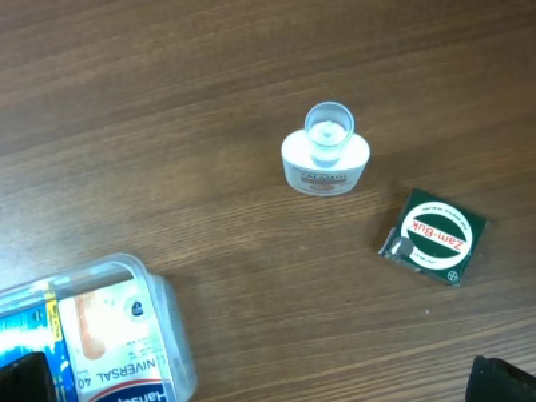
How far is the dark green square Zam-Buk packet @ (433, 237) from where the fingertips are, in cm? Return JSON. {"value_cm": 29.5}
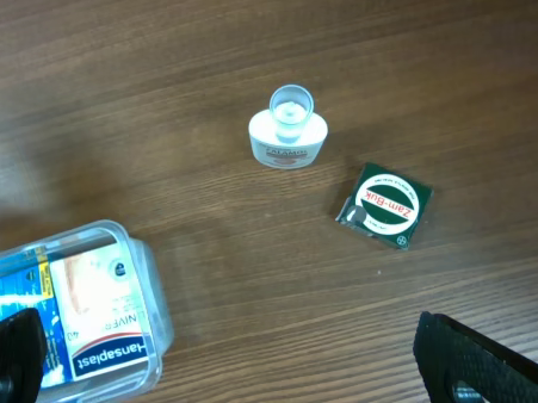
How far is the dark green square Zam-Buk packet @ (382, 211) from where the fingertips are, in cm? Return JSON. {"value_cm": 29.3}
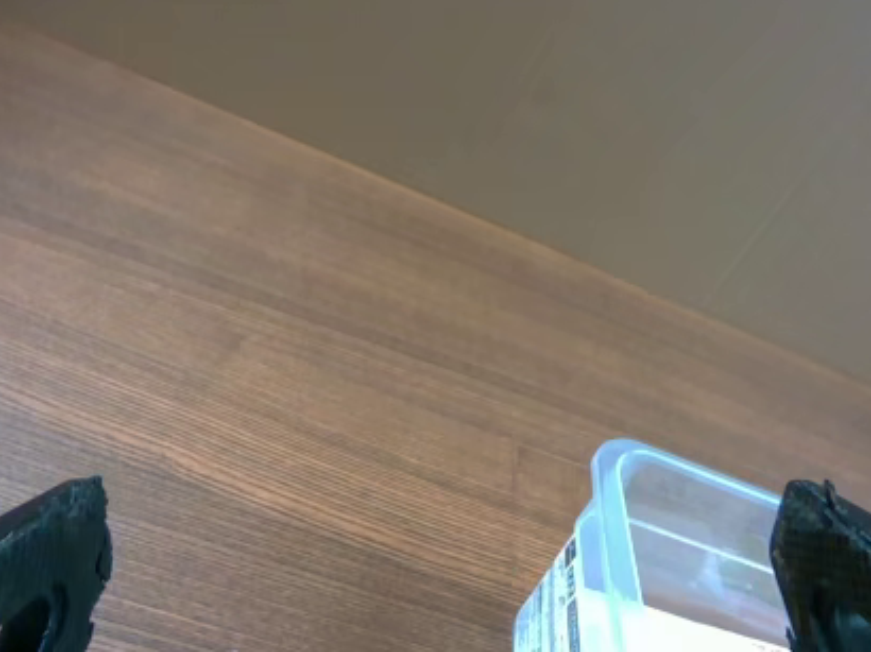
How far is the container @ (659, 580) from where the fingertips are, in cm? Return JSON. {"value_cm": 23.3}
